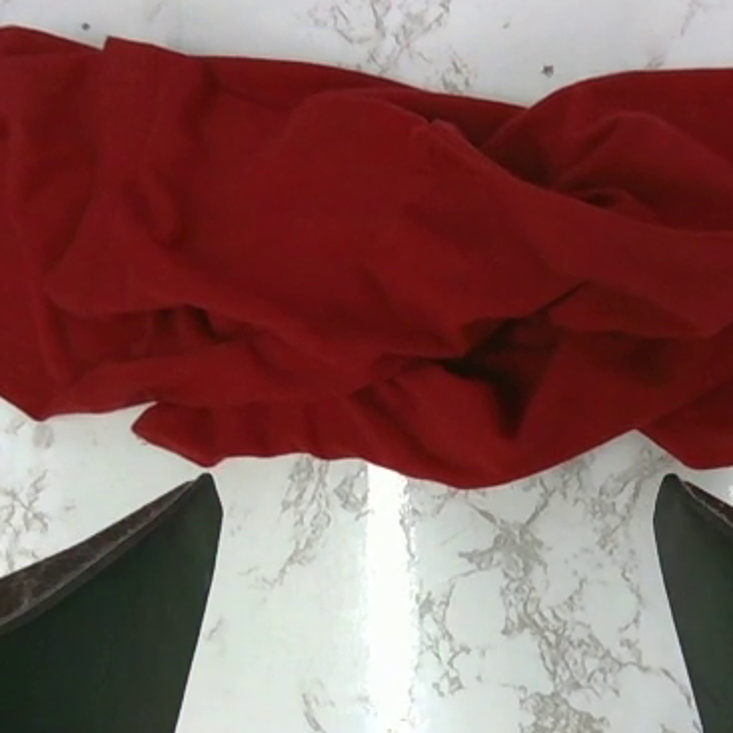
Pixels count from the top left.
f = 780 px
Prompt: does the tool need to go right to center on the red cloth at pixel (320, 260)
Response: No

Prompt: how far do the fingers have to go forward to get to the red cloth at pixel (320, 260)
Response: 15.2 centimetres

